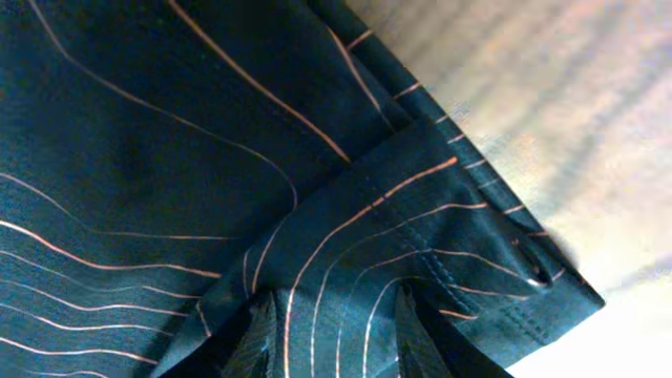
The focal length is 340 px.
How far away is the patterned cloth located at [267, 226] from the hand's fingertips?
3.0 centimeters
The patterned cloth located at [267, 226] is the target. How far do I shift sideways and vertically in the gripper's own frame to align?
1.8 centimeters left / 2.3 centimeters up
